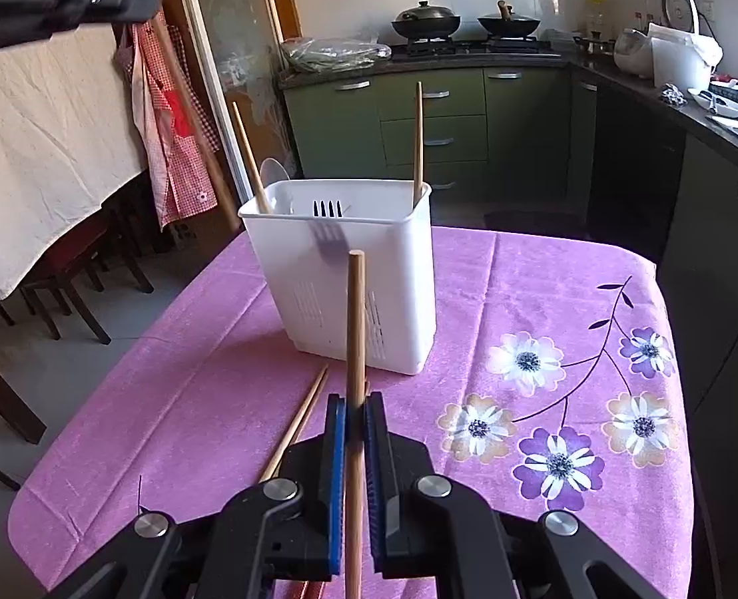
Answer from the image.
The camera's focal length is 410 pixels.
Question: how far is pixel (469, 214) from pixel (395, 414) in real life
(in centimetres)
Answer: approximately 178.1 centimetres

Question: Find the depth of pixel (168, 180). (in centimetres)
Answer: approximately 120.1 centimetres

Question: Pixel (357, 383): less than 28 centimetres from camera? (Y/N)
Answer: Y

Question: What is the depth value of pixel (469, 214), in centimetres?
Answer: approximately 196.6 centimetres

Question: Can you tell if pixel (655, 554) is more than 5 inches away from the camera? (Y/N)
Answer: Y

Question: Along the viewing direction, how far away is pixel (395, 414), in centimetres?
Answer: approximately 33.0 centimetres

